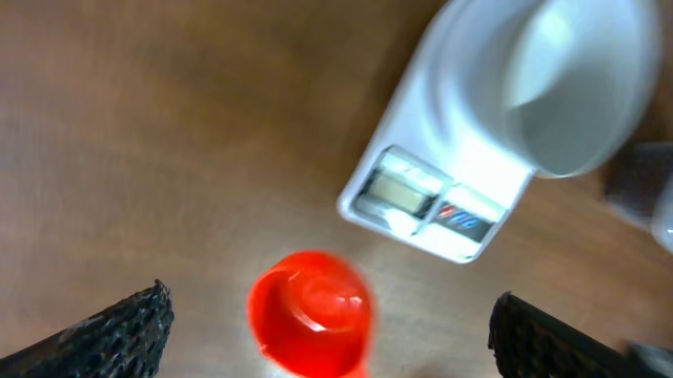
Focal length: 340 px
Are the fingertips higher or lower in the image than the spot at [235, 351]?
higher
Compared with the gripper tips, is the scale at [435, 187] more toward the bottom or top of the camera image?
top
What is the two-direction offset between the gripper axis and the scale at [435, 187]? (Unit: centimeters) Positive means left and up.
[-7.9, -4.6]
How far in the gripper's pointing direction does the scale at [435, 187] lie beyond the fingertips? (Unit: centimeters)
17.5
